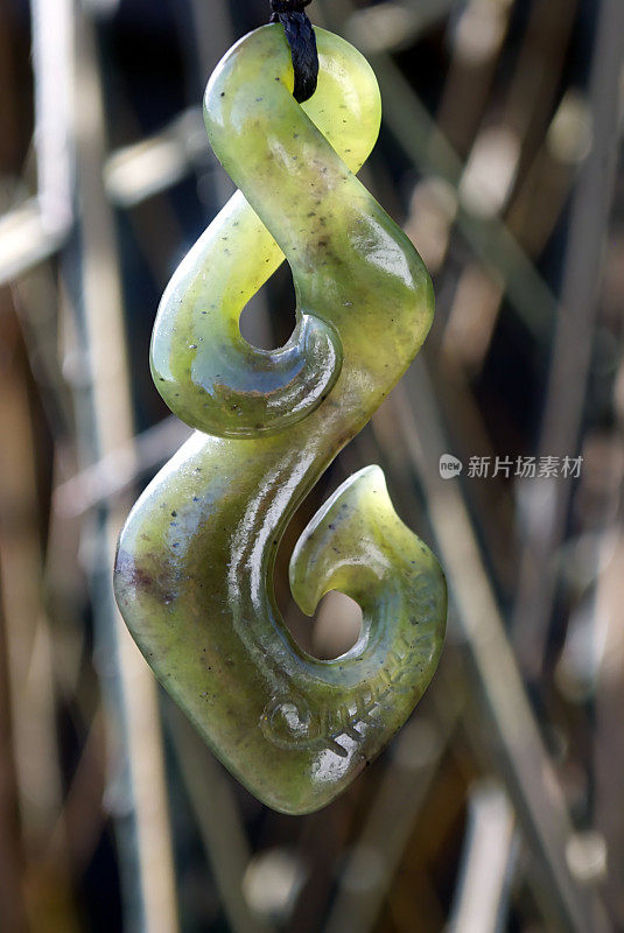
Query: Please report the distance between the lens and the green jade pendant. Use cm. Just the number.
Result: 12.6
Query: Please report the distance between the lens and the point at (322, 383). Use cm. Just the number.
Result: 12.2
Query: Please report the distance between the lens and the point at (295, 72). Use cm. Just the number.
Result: 12.2
